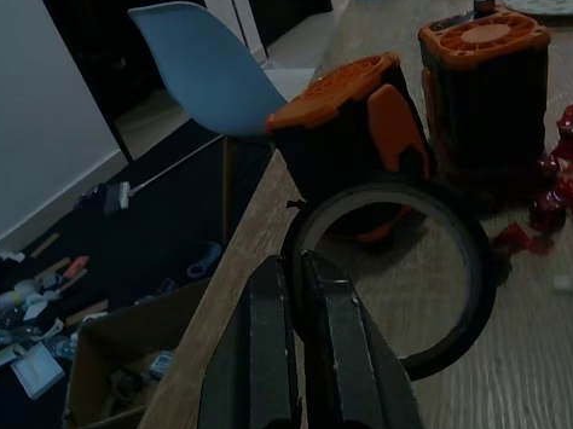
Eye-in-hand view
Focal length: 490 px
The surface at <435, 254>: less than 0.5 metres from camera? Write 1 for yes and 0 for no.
1
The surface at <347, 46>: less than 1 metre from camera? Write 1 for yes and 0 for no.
1
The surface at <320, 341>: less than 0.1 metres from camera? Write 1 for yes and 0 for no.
1
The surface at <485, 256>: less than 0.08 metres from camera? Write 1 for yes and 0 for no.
0
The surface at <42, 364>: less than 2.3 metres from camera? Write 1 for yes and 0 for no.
1
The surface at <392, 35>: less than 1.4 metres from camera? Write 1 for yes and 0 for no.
1
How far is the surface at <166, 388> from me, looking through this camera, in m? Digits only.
0.253
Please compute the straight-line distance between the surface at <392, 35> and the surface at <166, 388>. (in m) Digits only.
0.469
